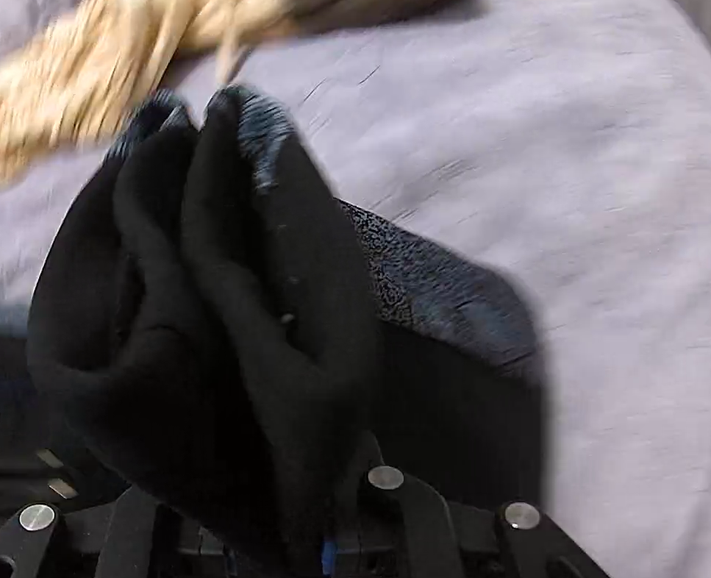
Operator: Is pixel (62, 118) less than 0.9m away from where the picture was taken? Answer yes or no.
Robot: Yes.
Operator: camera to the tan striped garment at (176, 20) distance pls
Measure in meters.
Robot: The tan striped garment at (176, 20) has a depth from the camera of 0.398m.
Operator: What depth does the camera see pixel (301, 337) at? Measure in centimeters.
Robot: The distance between the lens and pixel (301, 337) is 7.2cm.
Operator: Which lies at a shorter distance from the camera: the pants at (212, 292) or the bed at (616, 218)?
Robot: When the pants at (212, 292) and the bed at (616, 218) are compared by distance to the camera, the closer is the pants.
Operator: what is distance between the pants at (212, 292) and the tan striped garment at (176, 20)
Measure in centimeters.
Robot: A straight line from the pants at (212, 292) to the tan striped garment at (176, 20) would be 46.6cm long.
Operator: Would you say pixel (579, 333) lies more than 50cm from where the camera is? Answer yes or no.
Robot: No.
